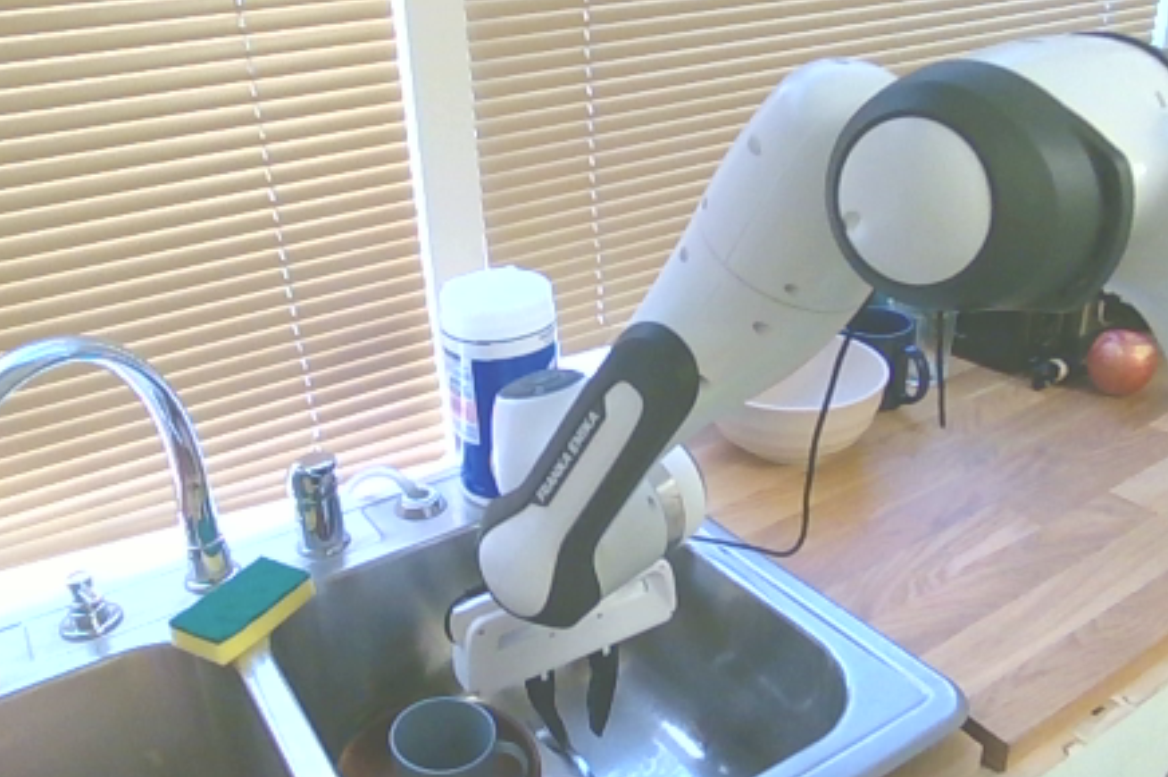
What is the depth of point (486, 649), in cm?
84.5
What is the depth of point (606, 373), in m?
0.62
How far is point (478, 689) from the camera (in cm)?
85.2
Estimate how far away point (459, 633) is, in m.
0.85
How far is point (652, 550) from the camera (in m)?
0.74
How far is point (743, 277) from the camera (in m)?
0.58
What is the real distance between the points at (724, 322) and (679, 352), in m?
0.03
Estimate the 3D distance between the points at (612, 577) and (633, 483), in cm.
10.4
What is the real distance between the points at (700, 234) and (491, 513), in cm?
24.8
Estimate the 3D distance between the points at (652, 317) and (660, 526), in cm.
19.1
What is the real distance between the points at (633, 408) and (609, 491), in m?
0.06
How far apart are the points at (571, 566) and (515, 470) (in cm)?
14.5
